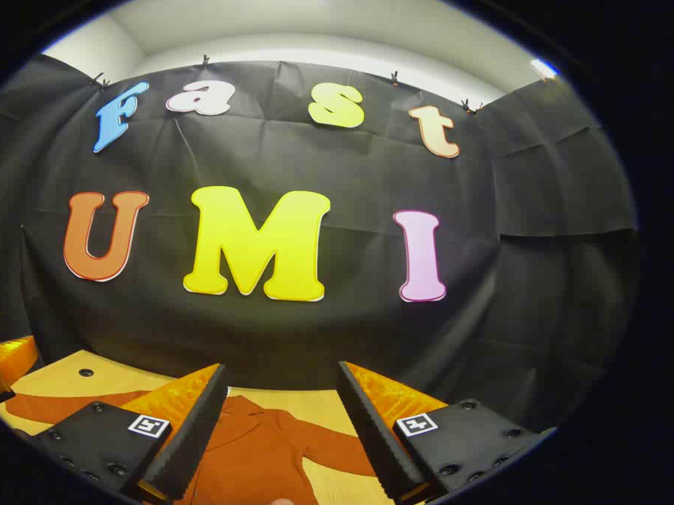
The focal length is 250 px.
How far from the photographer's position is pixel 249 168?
2.136 ft

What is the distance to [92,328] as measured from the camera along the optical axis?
382 mm

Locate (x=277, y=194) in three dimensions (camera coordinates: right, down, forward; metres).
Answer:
(-0.169, -0.196, 0.667)

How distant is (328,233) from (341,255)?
83mm

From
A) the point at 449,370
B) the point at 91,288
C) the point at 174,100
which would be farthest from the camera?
the point at 449,370

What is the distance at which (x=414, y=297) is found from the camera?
76.6cm

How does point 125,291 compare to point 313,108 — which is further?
point 313,108

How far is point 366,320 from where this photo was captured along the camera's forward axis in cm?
71.0

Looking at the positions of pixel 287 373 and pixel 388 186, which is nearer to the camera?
pixel 287 373

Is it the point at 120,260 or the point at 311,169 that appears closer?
the point at 120,260

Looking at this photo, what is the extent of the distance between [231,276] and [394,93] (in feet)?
4.063

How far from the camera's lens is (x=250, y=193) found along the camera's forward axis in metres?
0.644

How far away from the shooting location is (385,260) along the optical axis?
0.750 metres

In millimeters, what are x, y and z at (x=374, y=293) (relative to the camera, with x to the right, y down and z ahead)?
(118, 141, 724)

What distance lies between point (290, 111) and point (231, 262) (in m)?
0.685

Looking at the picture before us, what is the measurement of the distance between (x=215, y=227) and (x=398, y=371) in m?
0.833

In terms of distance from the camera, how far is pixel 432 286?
794 mm

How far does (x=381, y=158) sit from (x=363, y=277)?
0.501 metres

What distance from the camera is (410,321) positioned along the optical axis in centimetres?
77.0

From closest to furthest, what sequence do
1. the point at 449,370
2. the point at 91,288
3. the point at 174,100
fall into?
the point at 91,288, the point at 174,100, the point at 449,370

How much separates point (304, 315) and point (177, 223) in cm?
47.6

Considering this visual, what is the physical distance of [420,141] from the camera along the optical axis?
0.924 metres

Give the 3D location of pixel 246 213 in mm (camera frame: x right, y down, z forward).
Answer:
(-249, -125, 621)
